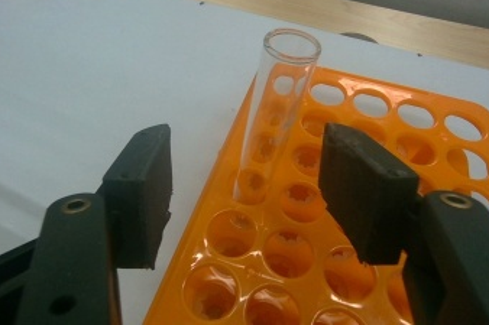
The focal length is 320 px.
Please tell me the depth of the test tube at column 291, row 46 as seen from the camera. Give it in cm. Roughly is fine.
Around 9 centimeters
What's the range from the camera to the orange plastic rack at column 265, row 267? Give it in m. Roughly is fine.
Around 0.11 meters
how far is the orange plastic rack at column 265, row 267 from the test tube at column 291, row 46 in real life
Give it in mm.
Around 77 millimeters
